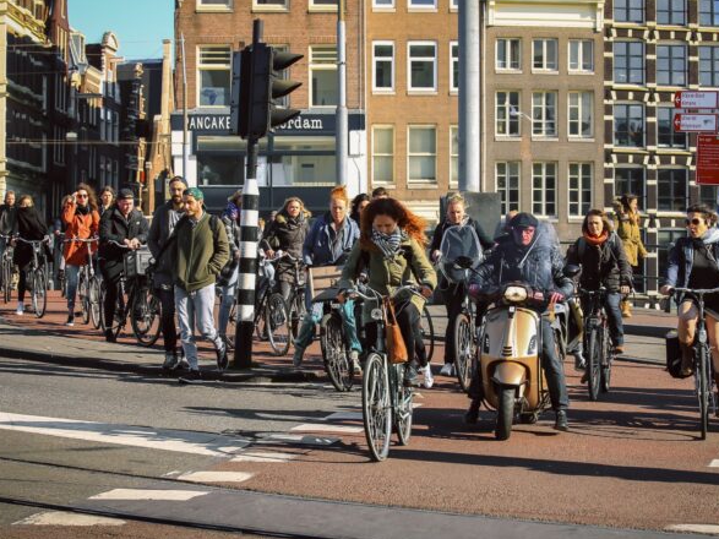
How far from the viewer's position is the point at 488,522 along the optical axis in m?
6.90

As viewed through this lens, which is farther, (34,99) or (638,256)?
(34,99)

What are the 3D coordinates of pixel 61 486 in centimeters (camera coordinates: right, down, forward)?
(-168, 123, 767)

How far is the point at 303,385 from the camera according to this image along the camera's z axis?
13170 mm

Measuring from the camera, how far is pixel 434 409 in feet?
38.2

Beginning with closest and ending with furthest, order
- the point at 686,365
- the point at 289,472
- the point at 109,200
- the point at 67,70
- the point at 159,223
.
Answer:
1. the point at 289,472
2. the point at 686,365
3. the point at 159,223
4. the point at 109,200
5. the point at 67,70

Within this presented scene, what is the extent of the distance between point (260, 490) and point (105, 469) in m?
1.11

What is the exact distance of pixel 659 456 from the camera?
9.50 metres

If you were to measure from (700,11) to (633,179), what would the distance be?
8.12 metres

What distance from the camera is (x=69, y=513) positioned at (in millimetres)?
6963

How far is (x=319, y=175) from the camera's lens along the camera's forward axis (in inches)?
1921

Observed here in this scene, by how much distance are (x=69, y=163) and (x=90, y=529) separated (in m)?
64.3

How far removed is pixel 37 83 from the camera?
63462 mm

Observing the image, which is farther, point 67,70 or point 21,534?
point 67,70

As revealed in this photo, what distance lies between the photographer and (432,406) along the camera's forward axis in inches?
468

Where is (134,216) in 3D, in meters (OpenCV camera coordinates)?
(-2.81, -0.66, 16.86)

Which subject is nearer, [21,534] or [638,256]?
[21,534]

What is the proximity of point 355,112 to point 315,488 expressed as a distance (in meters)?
41.1

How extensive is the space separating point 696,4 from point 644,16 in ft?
8.44

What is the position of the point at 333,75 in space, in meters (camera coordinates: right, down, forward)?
(-0.93, -7.05, 48.89)

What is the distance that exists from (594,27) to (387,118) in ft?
34.5

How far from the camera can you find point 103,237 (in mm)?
16542

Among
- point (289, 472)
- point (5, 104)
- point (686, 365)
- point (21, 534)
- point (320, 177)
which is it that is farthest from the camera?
point (5, 104)
